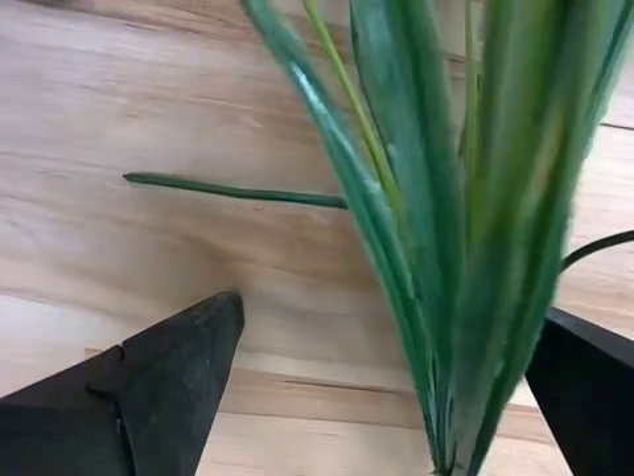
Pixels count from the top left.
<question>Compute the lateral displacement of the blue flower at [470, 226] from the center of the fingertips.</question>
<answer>Something like 1.8 centimetres to the right.</answer>
